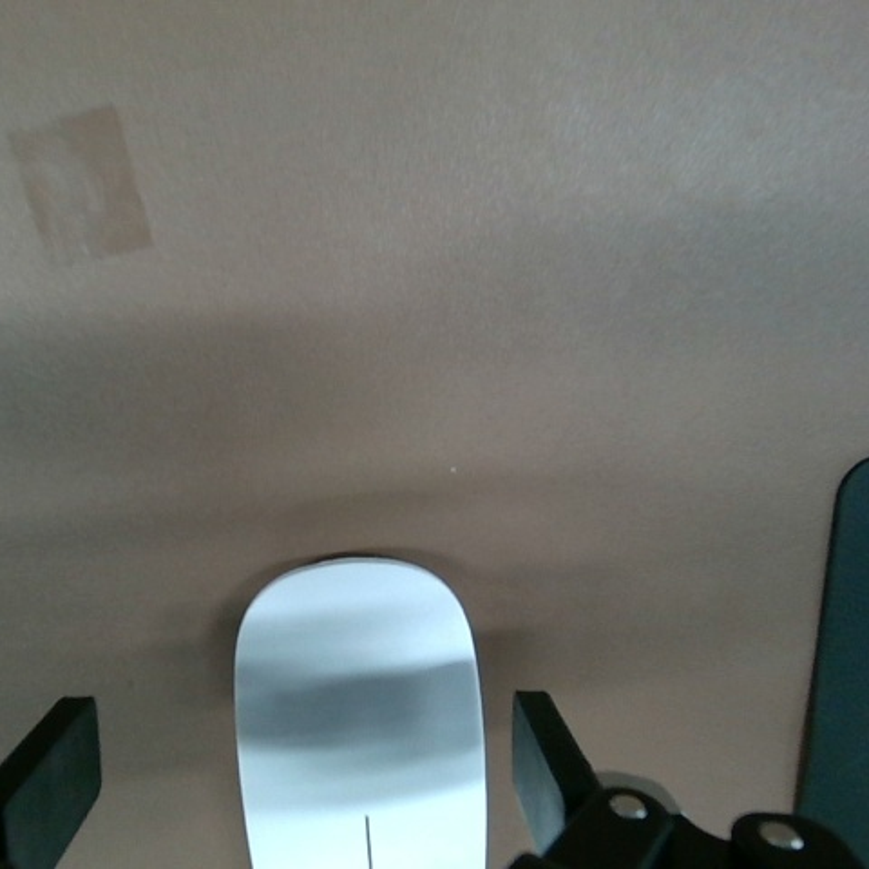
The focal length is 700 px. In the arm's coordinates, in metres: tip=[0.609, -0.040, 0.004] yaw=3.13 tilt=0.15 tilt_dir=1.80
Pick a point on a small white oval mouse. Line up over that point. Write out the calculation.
Small white oval mouse: pixel (357, 687)
Where the gripper would land: (309, 705)
Gap right in the picture ≈ 0.012 m
Gap up in the picture ≈ 0.003 m
Picture right, in the arm's axes = (cos(yaw), sin(yaw)) = (cos(3.13), sin(3.13)) = (-1.000, 0.012)
Picture up, in the arm's axes = (-sin(yaw), cos(yaw)) = (-0.012, -1.000)
Move = gap right * picture right + gap up * picture up = 0.012 * (-1.000, 0.012) + 0.003 * (-0.012, -1.000) = (-0.012, -0.003) m
Goal = tip + move = (0.609, -0.040) + (-0.012, -0.003) = (0.597, -0.043) m
Length of the move = sqrt((-0.012)^2 + (-0.003)^2) = 0.012 m
Already lined up (within 0.02 m)? 0.012 < 0.02, so yes
